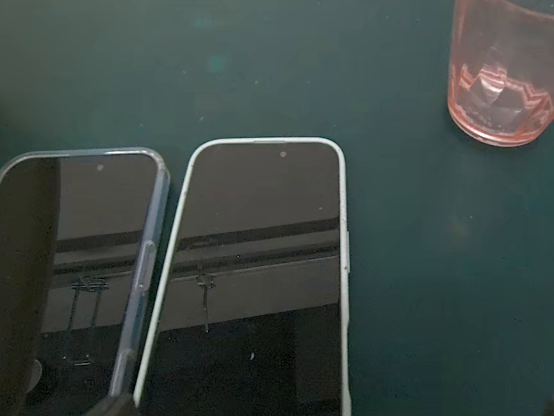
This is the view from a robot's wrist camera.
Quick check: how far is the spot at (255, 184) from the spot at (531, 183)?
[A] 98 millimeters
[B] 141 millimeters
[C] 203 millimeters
B
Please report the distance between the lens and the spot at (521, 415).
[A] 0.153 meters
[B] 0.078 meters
A
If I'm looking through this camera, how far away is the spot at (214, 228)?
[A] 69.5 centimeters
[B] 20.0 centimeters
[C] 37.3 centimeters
B
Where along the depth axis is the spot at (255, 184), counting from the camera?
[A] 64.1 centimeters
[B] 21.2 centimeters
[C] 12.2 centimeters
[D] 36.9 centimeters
B
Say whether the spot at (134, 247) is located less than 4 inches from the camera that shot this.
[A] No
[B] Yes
A
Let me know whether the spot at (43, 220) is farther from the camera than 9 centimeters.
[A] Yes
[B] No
A
